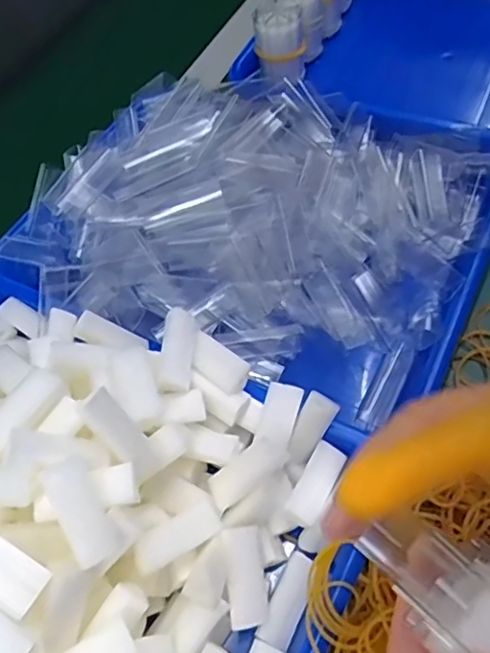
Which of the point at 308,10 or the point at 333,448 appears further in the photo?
the point at 308,10

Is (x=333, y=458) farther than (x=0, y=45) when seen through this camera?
No

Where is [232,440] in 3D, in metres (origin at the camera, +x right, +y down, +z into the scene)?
(-0.007, 0.062, 0.317)

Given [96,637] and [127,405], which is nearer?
[96,637]

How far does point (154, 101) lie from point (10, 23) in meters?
1.80

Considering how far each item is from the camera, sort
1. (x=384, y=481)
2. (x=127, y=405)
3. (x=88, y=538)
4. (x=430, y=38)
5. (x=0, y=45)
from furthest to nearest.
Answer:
(x=0, y=45) → (x=430, y=38) → (x=127, y=405) → (x=88, y=538) → (x=384, y=481)

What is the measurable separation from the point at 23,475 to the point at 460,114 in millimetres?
475

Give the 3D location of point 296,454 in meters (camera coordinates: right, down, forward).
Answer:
(0.030, 0.074, 0.336)

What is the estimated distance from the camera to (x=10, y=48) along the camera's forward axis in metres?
1.98

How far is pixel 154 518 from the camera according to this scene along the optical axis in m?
0.29

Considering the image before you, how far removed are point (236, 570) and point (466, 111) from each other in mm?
442

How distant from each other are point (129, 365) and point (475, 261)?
9.47 inches

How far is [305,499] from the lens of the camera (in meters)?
0.31

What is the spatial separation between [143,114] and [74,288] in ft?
0.54

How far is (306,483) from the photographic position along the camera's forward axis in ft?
1.03

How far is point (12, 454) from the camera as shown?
259 millimetres

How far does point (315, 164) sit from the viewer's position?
391 millimetres

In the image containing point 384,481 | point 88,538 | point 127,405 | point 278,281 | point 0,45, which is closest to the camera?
point 384,481

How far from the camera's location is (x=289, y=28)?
1.532ft

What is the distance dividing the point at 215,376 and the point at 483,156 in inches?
10.26

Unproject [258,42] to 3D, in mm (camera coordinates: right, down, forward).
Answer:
(11, -241, 480)

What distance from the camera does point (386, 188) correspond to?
402mm

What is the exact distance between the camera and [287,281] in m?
0.37
